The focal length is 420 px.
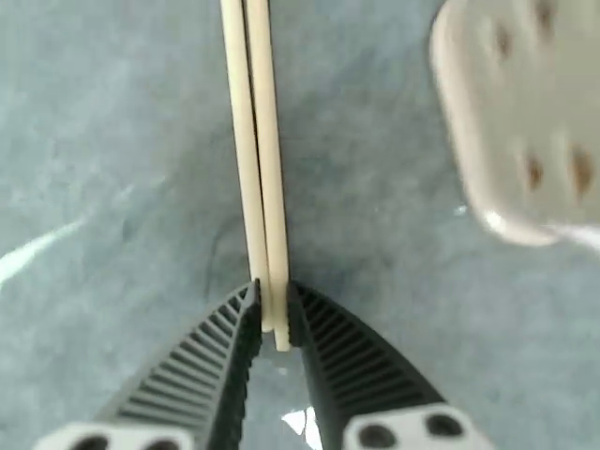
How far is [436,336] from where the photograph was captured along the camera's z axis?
0.123 meters

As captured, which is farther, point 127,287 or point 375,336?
point 127,287

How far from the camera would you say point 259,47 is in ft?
0.365

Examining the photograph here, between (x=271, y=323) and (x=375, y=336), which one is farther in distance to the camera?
(x=271, y=323)

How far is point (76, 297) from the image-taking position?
12.8 cm

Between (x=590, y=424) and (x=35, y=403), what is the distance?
0.169m

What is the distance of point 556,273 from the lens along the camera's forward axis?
118 mm

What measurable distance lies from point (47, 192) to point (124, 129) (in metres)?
0.030

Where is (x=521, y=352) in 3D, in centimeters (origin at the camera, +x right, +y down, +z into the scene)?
(6.4, 3.6, 12.2)

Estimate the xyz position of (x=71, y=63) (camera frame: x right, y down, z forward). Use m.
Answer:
(-0.063, -0.045, 0.119)

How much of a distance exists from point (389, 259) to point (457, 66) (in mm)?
54

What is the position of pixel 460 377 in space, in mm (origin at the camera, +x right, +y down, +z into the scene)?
(47, 44, 124)

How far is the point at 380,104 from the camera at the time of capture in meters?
0.115

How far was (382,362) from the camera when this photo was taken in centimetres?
9.0

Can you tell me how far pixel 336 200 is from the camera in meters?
0.119

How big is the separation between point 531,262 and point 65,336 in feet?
0.454

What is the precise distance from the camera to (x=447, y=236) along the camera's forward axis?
11.9cm

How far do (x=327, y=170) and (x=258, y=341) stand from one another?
0.052m

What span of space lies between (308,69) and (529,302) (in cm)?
8.9

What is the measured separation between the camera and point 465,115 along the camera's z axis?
4.31 inches

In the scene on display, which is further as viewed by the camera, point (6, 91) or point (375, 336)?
point (6, 91)
